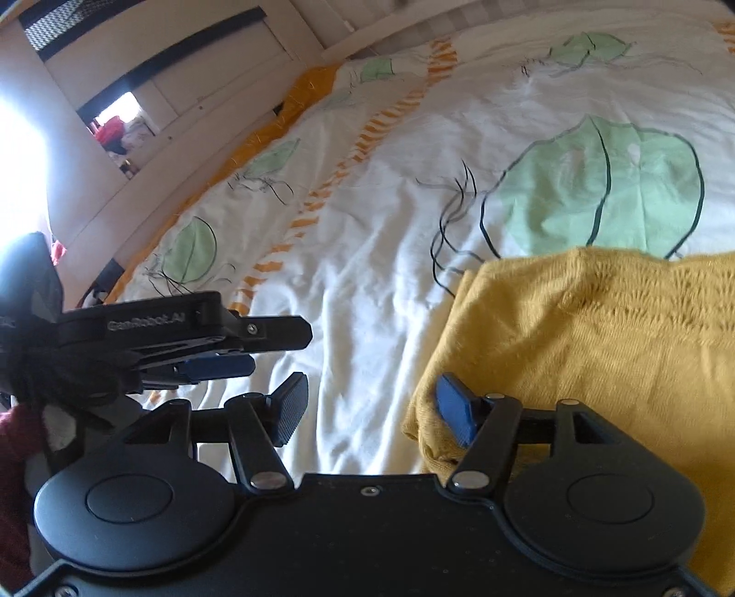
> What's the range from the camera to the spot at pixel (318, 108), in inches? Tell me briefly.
Somewhere near 31.1 inches.
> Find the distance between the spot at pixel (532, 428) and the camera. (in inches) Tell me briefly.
Maybe 3.3 inches.
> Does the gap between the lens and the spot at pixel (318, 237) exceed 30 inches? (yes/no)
no
